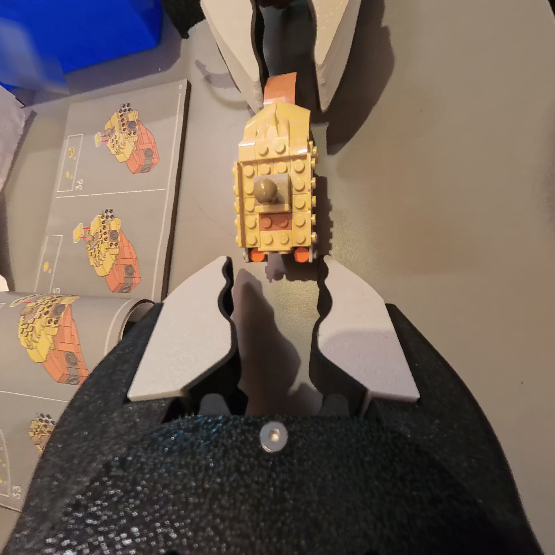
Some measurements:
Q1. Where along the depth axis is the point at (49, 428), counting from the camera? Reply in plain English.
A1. It's roughly 0.155m from the lens.

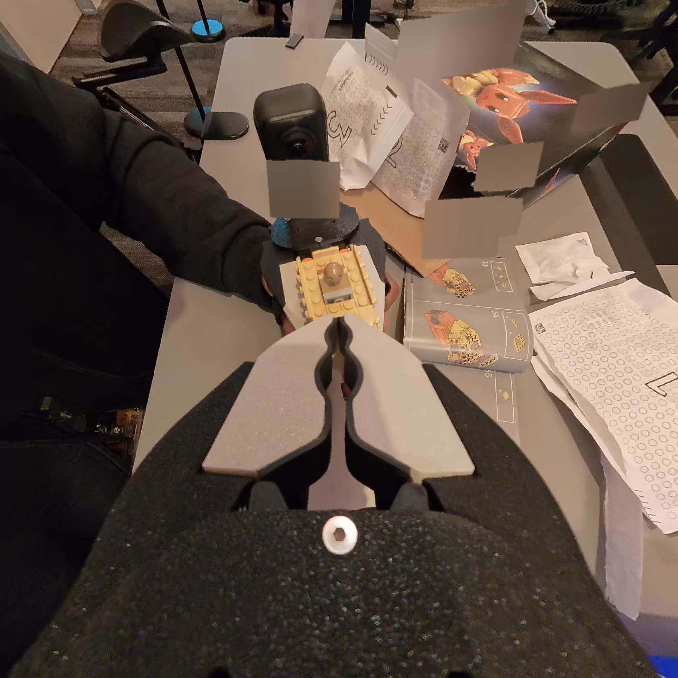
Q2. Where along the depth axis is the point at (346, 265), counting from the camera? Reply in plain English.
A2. It's roughly 0.164m from the lens.

